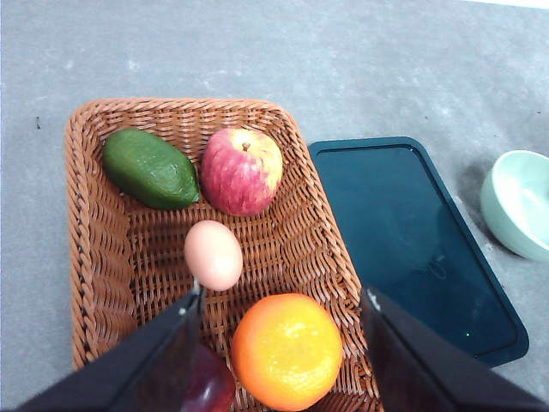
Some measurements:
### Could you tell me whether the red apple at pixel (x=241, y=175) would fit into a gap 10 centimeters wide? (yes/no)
Yes

